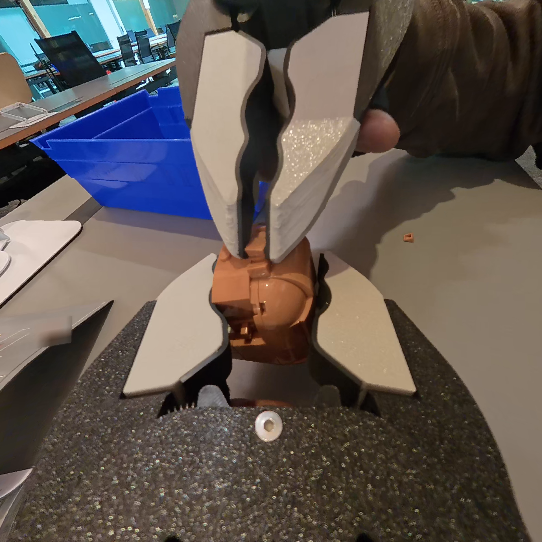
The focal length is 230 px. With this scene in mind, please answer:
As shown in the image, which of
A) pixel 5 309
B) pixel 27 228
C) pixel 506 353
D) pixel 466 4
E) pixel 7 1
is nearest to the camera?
pixel 506 353

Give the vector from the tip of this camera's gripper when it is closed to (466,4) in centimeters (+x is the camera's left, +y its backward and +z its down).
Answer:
(-15.0, -3.0, -19.5)

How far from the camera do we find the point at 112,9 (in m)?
4.82

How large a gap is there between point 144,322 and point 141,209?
30.5 cm

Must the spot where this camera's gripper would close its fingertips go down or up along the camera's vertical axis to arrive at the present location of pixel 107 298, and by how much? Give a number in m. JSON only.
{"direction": "down", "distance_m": 0.038}

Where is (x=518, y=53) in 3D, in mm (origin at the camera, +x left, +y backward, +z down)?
(-211, -194, -185)

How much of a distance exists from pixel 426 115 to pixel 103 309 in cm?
34.8

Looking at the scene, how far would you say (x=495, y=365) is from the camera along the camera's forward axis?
146 millimetres

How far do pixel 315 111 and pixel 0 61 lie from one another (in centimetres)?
212.6

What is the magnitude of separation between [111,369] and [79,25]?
7990 mm

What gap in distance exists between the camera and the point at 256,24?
0.311ft

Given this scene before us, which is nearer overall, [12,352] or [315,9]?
[315,9]

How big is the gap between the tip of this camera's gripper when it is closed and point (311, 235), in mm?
117

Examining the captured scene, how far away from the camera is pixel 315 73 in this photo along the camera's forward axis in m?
0.08

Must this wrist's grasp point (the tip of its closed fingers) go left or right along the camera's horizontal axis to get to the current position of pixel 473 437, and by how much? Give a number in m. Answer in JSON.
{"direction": "right", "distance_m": 0.047}

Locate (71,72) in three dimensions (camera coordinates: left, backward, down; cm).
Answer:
(191.4, -217.9, -189.7)

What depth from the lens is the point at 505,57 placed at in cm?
19.1

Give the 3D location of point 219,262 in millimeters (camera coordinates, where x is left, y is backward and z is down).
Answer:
(22, -97, -4)

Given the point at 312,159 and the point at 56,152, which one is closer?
the point at 312,159

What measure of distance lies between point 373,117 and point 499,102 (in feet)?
0.75

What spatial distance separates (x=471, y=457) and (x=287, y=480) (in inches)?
1.58

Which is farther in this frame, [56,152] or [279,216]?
[56,152]

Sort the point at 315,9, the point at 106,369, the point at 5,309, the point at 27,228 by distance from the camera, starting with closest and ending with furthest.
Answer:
the point at 106,369 → the point at 315,9 → the point at 5,309 → the point at 27,228

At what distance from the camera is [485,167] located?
0.28 meters

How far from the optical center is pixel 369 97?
0.08m

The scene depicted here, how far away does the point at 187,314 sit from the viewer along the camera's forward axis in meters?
0.08

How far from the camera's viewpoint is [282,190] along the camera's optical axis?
78 millimetres
